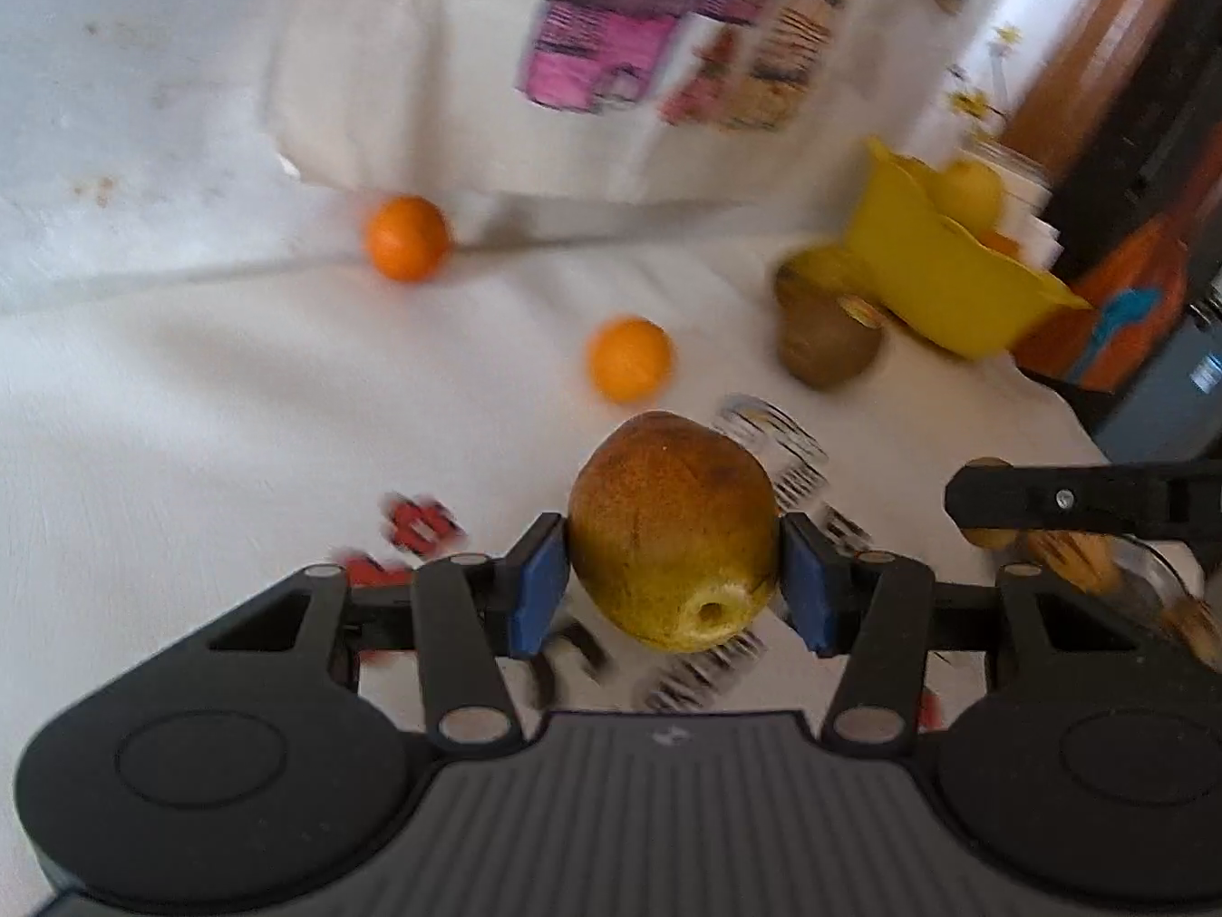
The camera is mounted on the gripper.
Question: Is the small orange at (405, 239)'s pixel column index in the image lower than the large yellow pear at (673, 505)'s?
Answer: yes

Question: If a text caption were centered exactly between the large yellow pear at (673, 505) and the small orange at (405, 239), on which side of the caption would the large yellow pear at (673, 505) be: left or right?
Answer: right

Question: A list sorted from nearest to farthest from the camera puts the small orange at (405, 239) before the large yellow pear at (673, 505). Is that order correct or wrong?
Answer: wrong

